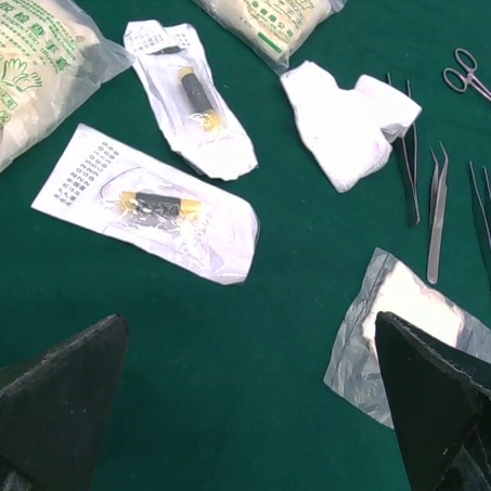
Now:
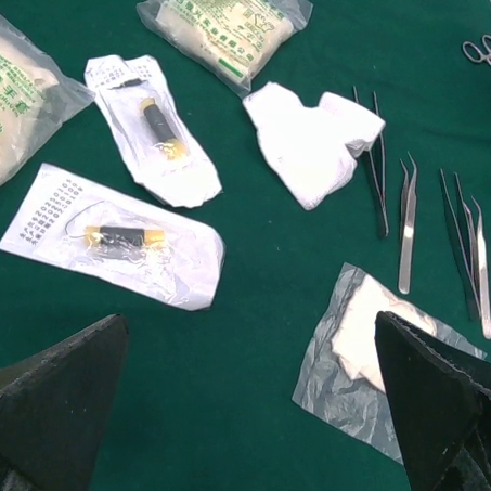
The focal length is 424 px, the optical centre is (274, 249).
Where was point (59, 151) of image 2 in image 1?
[96, 112]
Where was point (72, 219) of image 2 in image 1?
[107, 183]
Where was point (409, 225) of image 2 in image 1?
[438, 216]
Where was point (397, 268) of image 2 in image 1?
[426, 257]
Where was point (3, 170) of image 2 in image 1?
[41, 127]
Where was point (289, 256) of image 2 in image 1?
[322, 237]
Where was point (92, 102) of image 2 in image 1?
[130, 66]
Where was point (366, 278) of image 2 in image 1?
[398, 264]
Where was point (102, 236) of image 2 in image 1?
[138, 203]
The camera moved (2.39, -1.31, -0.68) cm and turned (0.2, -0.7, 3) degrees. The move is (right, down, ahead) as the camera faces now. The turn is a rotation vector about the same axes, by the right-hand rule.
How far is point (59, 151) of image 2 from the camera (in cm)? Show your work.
Same point in image 1: (96, 112)
Lens distortion: small
Corrected for the turn = (96, 112) rotated by (-0.2, 0.7, -3) degrees = (95, 124)
Shift in x = 95 - 59 = 36 px
Pixels from centre = 95 - 274 = -179 px
Depth = (focal length * move right - pixels from centre * move ahead) / shift = (424 * 2.39 - (-179) * (-0.68)) / 36 = (1013.36 - 121.72) / 36 = 891.64 / 36 = 24.8 cm
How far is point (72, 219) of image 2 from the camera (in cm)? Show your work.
Same point in image 1: (107, 183)
Lens distortion: small
Corrected for the turn = (107, 183) rotated by (-0.2, 0.7, -3) degrees = (110, 193)
Shift in x = 110 - 72 = 38 px
Pixels from centre = 110 - 274 = -164 px
Depth = (focal length * move right - pixels from centre * move ahead) / shift = (424 * 2.39 - (-164) * (-0.68)) / 38 = (1013.36 - 111.52) / 38 = 901.84 / 38 = 23.7 cm
